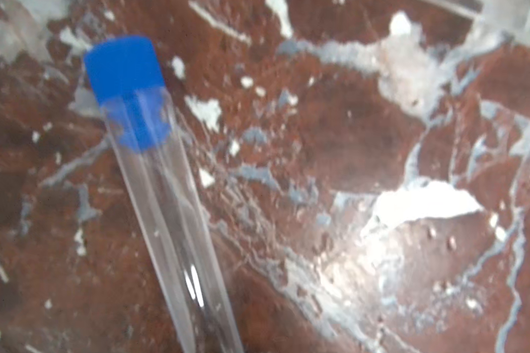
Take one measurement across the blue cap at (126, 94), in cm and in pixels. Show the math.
Physical size ≈ 1.5 cm
Edges: (100, 104), (164, 82)
Apparent size = √((164 - 100)² + (104 - 82)²) = 68 px
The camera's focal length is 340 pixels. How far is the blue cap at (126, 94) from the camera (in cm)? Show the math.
Depth = focal length × physical size / apparent size = 340 × 1.5 / 68 = 7.5 cm
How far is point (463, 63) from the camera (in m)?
0.083
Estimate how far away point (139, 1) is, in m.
0.080
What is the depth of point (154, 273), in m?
0.092
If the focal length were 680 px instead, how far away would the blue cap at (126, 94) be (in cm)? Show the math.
Depth = focal length × physical size / apparent size = 680 × 1.5 / 68 = 15.0 cm
